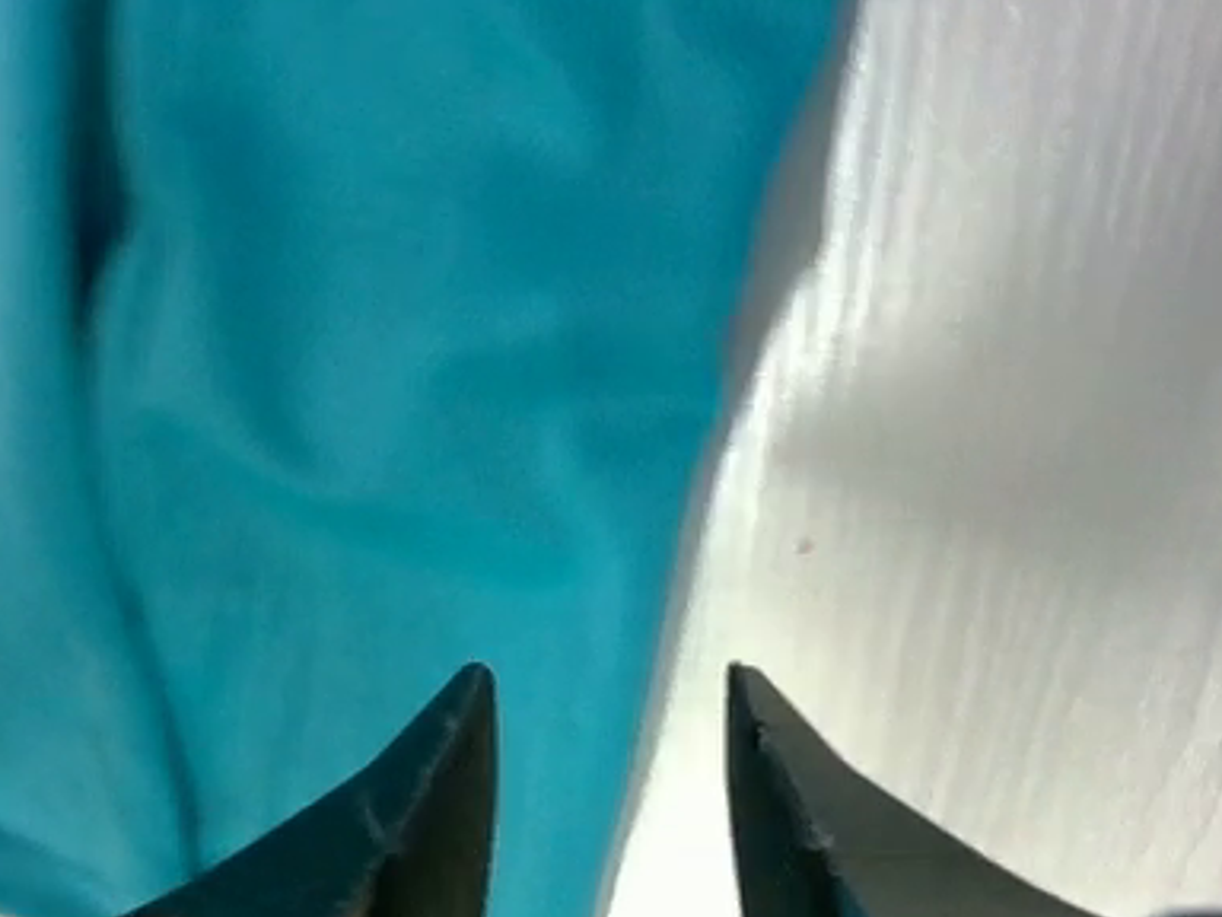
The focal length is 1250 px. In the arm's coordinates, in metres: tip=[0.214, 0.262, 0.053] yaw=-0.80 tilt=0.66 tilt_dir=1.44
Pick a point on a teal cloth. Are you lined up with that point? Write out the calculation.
Teal cloth: pixel (256, 144)
Where the gripper would land if lowered straight down: (739, 562)
Offset right in the image: about -0.078 m
Offset up in the image: about 0.059 m
Image right, in the arm's axes = (cos(yaw), sin(yaw)) = (cos(-0.80), sin(-0.80)) = (0.697, -0.717)
Image up, in the arm's axes = (-sin(yaw), cos(yaw)) = (0.717, 0.697)
Move = offset right * image right + offset up * image up = -0.078 * (0.697, -0.717) + 0.059 * (0.717, 0.697) = (-0.012, 0.097) m
Target = tip + move = (0.214, 0.262) + (-0.012, 0.097) = (0.202, 0.359) m
Distance to move = sqrt((-0.012)^2 + 0.097^2) = 0.098 m
Lined up (within 0.02 m)? 0.098 >= 0.02, so no
